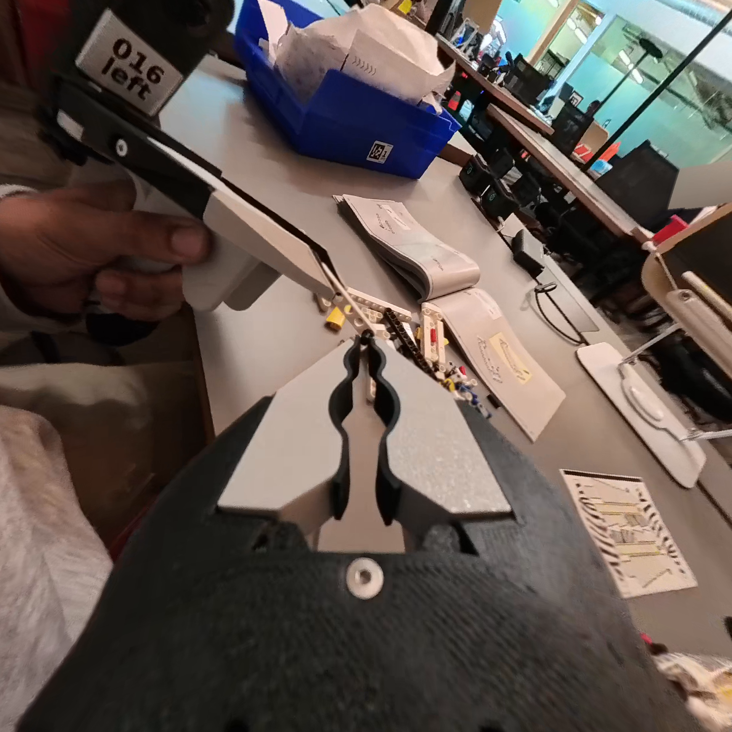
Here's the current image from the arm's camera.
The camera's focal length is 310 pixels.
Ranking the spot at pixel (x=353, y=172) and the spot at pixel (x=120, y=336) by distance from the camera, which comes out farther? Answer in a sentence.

I'd go with the spot at pixel (x=353, y=172).

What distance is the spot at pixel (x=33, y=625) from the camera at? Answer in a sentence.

The depth is 0.100 meters.

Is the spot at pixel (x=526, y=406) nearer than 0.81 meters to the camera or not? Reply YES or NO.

YES.

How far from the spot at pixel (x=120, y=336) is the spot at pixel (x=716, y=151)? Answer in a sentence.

It's about 7.470 meters.

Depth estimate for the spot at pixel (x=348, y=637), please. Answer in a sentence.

The camera is 0.044 meters from the spot at pixel (x=348, y=637).

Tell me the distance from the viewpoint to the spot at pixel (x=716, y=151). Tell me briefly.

Depth: 4.484 meters.

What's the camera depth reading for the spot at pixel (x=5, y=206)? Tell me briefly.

About 0.142 meters.

